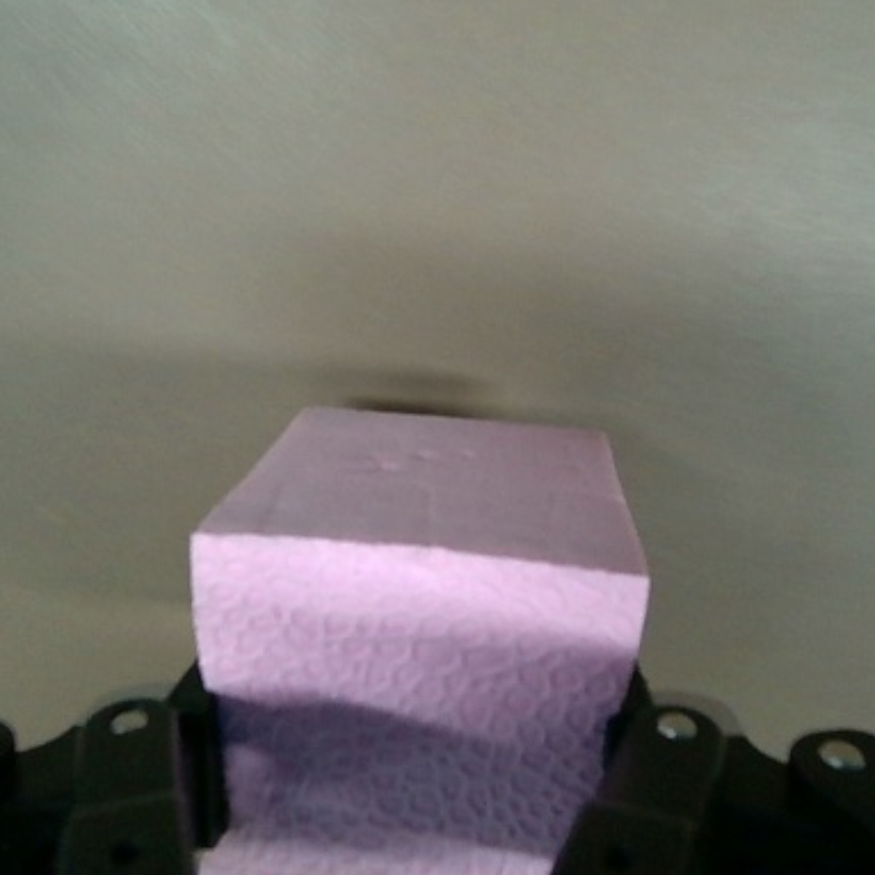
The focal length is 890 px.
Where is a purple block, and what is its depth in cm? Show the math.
Location: (421, 588)
Opposite edges: (197, 641), (638, 641)
Size in pixels = 638 - 197 = 441 px
Physical size ≈ 5.9 cm
Depth = focal length * physical size / size in pixels = 890 * 5.9 / 441 = 11.9 cm
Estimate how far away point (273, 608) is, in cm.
11.6
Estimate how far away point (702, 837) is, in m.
0.089
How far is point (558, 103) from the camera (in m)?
0.193
